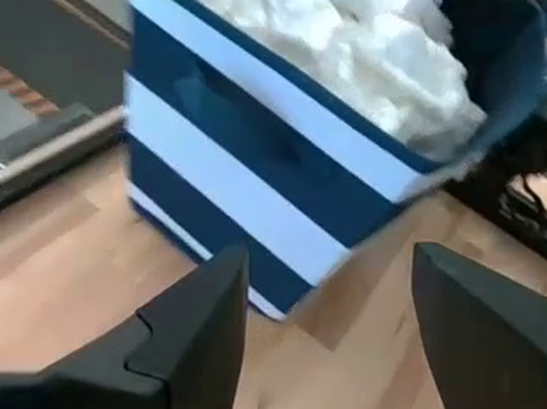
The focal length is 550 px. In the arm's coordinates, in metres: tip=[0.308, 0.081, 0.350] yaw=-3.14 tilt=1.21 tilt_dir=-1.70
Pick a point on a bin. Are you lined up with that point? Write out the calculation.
Bin: pixel (265, 169)
Going straight down, the gripper lands: below the picture
Offset right in the picture ≈ 0.042 m
Offset up in the picture ≈ 0.241 m
Picture right, in the arm's axes = (cos(yaw), sin(yaw)) = (cos(-3.14), sin(-3.14)) = (-1.000, -0.002)
Picture up, in the arm's axes = (-sin(yaw), cos(yaw)) = (0.002, -1.000)
Move = offset right × picture right + offset up × picture up = 0.042 × (-1.000, -0.002) + 0.241 × (0.002, -1.000) = (-0.042, -0.241) m
New position = tip + move = (0.308, 0.081) + (-0.042, -0.241) = (0.266, -0.160) m
Length of the move = √((-0.042)² + (-0.241)²) = 0.245 m
Lined up (within 0.02 m)? 0.245 ≥ 0.02, so no
